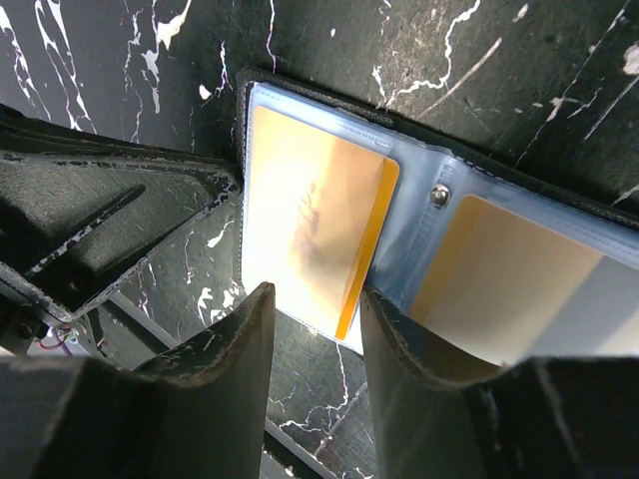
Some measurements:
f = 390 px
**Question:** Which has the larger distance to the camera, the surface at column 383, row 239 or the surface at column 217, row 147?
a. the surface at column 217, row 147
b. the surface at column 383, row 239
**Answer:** a

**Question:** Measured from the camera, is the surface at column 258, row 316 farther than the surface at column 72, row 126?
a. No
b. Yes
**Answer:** a

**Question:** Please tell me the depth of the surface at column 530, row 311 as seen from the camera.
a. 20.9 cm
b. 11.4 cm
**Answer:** b

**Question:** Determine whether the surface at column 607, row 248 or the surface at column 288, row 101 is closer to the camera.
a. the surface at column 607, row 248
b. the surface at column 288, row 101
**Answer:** a

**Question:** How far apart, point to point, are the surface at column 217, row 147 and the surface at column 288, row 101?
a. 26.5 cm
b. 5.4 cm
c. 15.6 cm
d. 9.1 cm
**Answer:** b

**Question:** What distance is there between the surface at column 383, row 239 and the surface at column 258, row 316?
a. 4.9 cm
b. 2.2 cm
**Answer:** a

